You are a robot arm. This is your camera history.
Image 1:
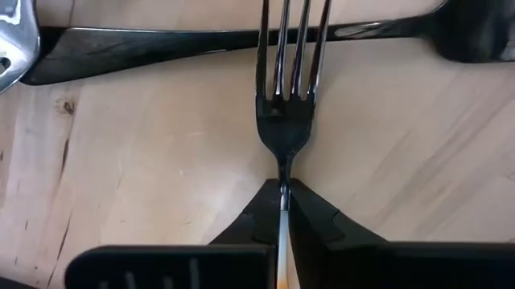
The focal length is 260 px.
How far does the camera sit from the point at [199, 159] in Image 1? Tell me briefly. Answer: 10.3 cm from the camera.
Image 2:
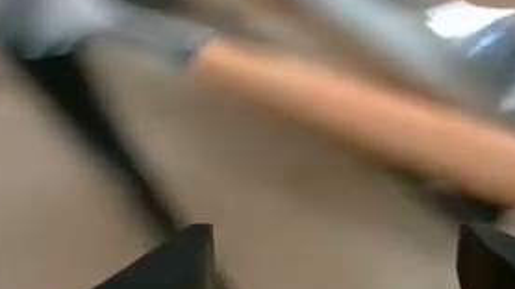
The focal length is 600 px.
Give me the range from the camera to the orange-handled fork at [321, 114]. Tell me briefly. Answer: The depth is 15.8 cm.
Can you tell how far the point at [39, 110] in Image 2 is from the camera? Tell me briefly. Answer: I'd say 16.3 cm.
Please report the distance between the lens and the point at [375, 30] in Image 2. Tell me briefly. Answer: It's 17.1 cm away.
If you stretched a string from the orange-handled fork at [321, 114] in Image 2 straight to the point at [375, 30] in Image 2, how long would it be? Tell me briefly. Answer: roughly 3.2 cm
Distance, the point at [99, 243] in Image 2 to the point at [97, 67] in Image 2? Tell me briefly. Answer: It's about 4.8 cm.
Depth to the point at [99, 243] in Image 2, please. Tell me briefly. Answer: 16.1 cm.
